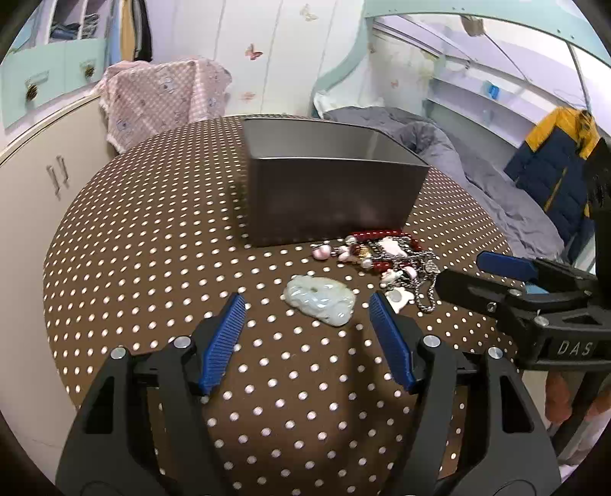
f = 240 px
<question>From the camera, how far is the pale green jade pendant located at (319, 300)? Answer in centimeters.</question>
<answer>13.4 centimeters</answer>
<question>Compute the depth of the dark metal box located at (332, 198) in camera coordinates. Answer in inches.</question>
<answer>6.2 inches</answer>
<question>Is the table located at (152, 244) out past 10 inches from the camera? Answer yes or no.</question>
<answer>no</answer>
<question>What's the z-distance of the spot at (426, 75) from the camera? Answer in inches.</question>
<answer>63.3 inches</answer>
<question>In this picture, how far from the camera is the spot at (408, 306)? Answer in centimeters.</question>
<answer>14.6 centimeters</answer>
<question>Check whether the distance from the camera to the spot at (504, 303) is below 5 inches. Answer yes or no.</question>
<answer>yes</answer>
